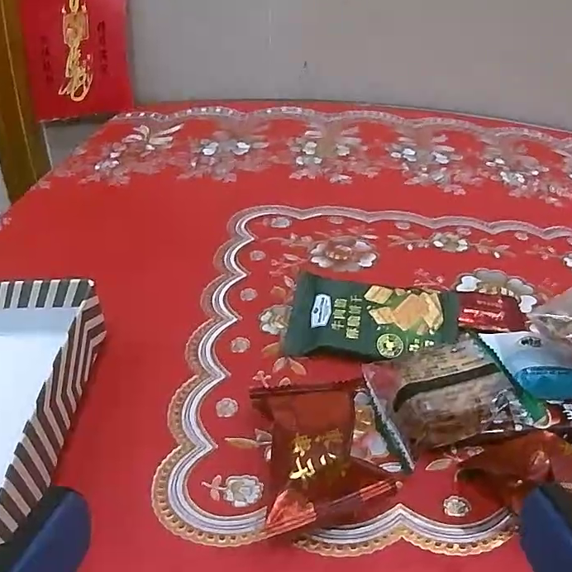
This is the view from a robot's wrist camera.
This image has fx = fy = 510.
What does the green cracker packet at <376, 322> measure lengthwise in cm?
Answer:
9.5 centimetres
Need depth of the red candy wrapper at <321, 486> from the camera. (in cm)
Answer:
18.8 centimetres
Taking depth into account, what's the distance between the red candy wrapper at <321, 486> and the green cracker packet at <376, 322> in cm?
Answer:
11.4 centimetres
